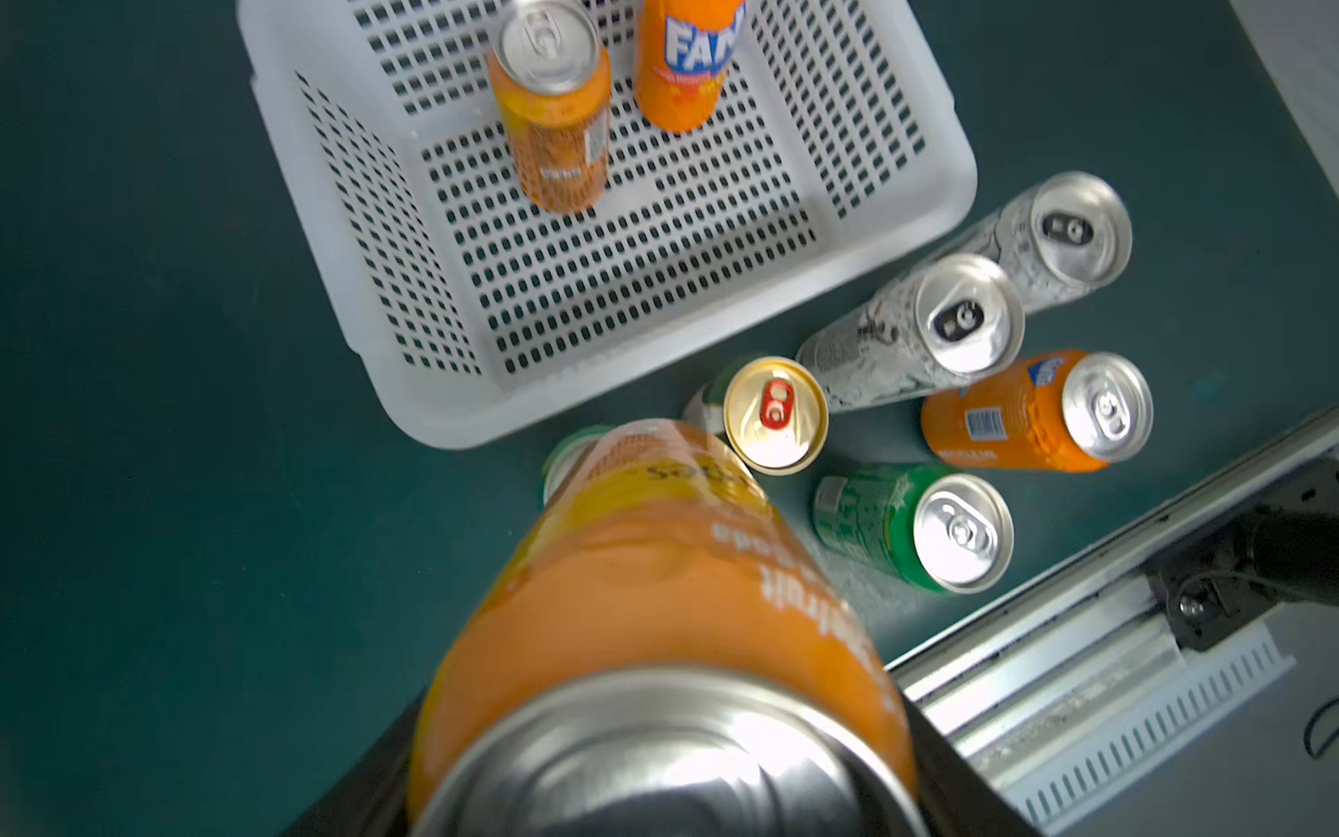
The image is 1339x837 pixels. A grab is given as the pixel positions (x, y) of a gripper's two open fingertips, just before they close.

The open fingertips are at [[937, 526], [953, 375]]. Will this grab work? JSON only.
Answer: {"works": false, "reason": "finger_hits_object"}

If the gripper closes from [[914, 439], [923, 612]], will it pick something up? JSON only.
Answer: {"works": true}

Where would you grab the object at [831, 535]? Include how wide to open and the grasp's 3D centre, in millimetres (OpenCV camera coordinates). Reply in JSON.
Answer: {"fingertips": [[908, 605], [925, 447]], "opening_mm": 83, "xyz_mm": [144, 64, 265]}

